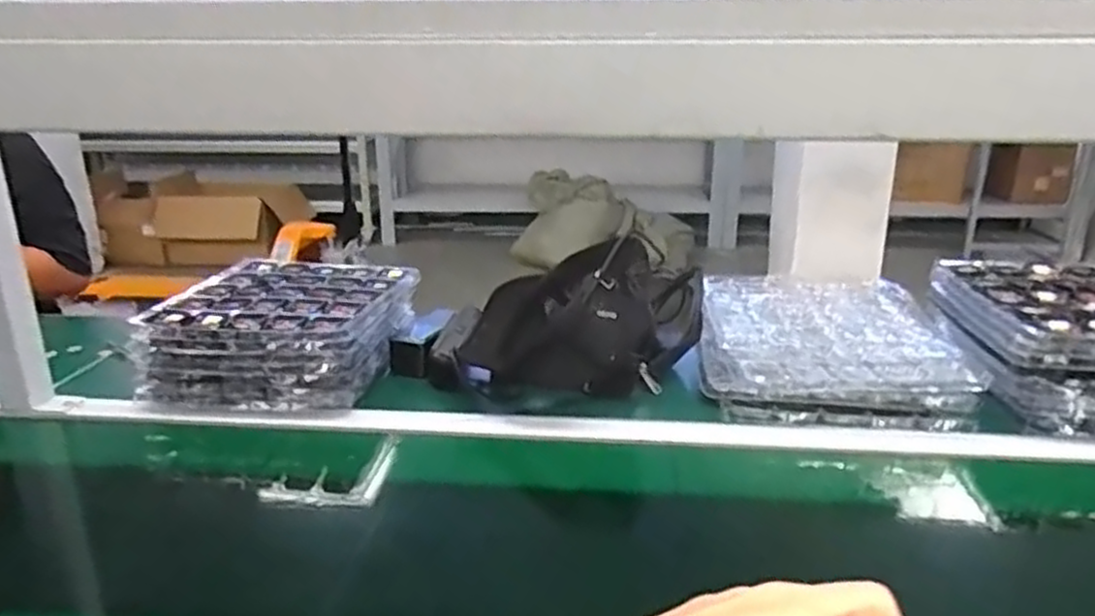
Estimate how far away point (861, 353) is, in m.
0.946
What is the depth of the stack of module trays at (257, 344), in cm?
100.5
